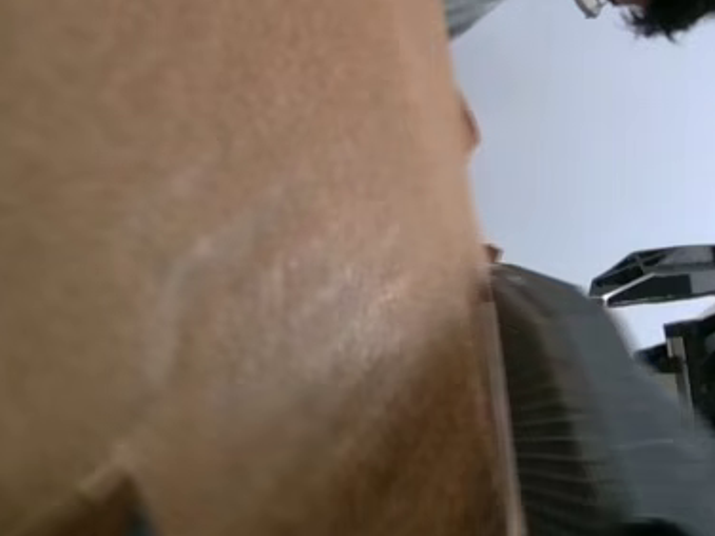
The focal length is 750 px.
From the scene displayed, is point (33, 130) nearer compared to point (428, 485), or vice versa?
point (33, 130)

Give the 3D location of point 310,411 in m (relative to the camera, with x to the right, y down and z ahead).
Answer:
(-0.004, 0.013, 0.070)

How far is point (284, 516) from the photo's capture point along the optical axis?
0.227 feet

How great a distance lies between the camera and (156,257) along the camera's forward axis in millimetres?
61

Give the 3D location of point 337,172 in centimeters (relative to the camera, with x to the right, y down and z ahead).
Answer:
(-0.2, -0.9, 6.9)

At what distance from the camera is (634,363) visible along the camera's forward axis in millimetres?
69

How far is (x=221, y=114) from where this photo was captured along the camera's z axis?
2.45 inches

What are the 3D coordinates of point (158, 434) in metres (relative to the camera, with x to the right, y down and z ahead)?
(-0.017, 0.014, 0.063)

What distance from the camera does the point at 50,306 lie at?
0.06m

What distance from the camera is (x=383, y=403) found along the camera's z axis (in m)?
0.07

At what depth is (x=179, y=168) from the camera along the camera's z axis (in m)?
0.06

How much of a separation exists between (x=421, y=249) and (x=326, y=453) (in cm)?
2.2

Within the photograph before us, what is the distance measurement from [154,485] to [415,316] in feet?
0.10

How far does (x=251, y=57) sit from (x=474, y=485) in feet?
0.16

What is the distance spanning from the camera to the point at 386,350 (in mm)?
73

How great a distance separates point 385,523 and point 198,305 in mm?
30

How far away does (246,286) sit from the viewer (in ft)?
0.21
